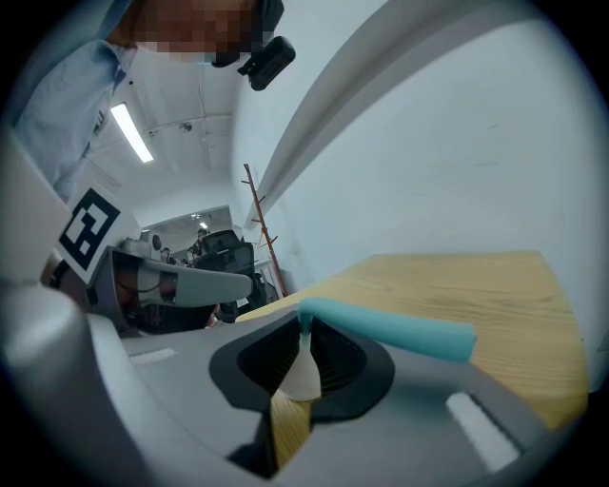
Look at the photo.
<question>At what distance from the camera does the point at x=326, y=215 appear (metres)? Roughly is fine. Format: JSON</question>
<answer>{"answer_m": 0.80}</answer>
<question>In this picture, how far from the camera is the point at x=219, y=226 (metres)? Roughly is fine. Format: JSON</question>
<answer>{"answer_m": 4.76}</answer>
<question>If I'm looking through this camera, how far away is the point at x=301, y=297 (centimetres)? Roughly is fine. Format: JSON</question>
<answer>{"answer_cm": 42}</answer>
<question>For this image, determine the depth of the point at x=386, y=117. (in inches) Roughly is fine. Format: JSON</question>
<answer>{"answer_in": 14}</answer>
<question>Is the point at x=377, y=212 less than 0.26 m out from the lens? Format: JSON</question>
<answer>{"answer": false}</answer>
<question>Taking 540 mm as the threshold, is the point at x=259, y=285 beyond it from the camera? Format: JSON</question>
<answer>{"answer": true}</answer>
